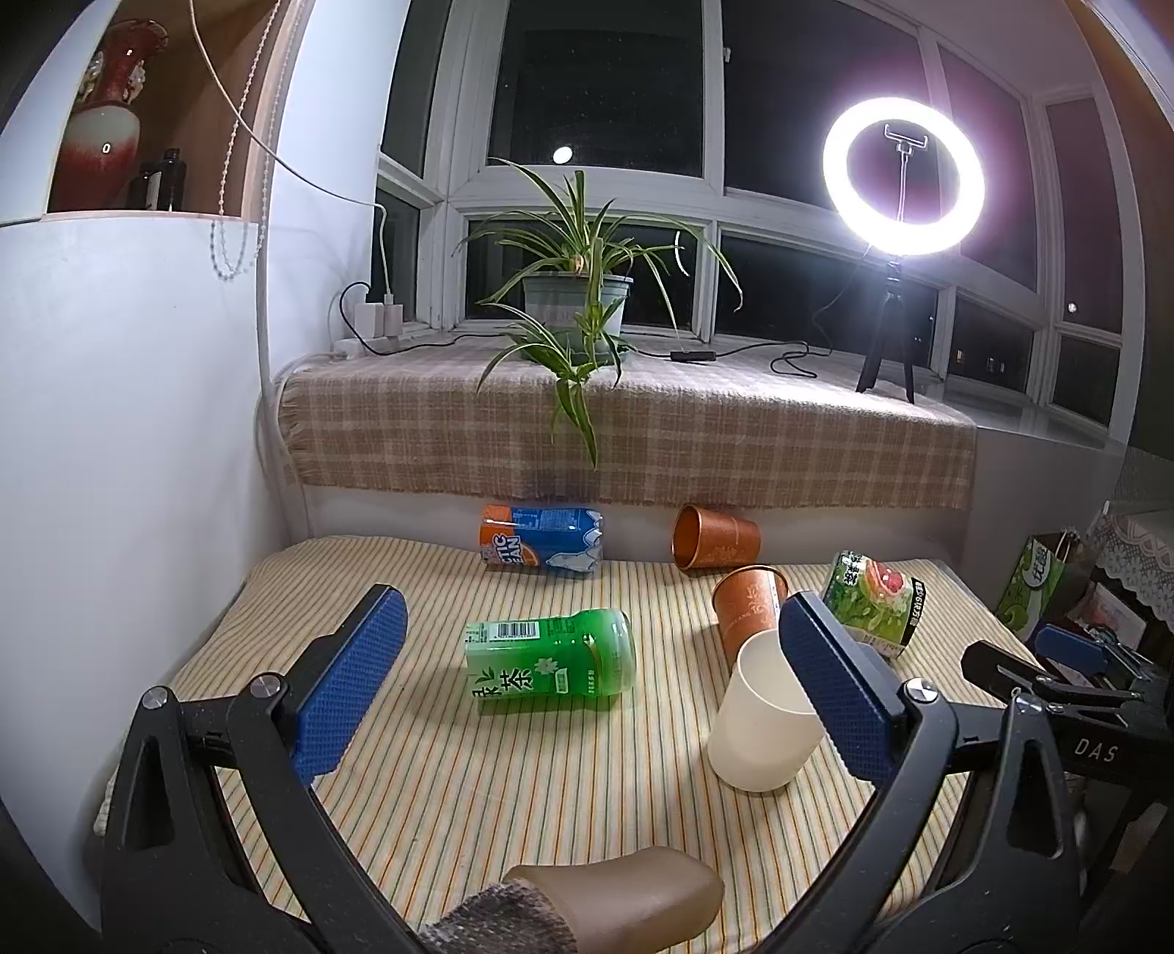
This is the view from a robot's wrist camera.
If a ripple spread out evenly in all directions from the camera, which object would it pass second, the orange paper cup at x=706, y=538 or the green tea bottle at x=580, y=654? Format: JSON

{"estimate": "the orange paper cup"}

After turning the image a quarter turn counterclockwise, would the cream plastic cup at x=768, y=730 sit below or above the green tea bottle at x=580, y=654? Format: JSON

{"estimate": "above"}

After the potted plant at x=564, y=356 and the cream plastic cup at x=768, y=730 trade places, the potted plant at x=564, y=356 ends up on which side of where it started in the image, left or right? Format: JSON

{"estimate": "right"}

